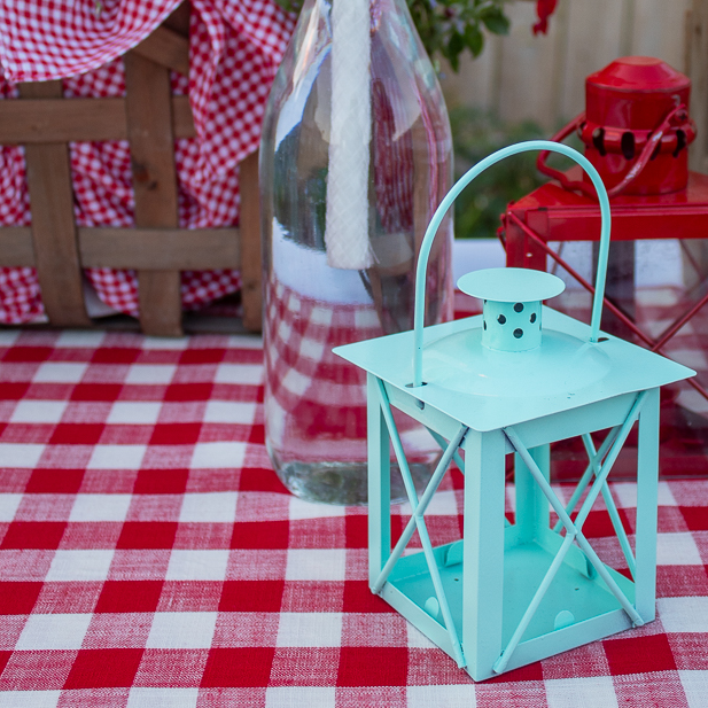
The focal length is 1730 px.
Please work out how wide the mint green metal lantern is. Maybe 11.0 cm.
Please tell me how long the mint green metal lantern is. Roughly 20.0 cm.
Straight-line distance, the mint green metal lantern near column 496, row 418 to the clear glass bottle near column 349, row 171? approx 15.9 cm
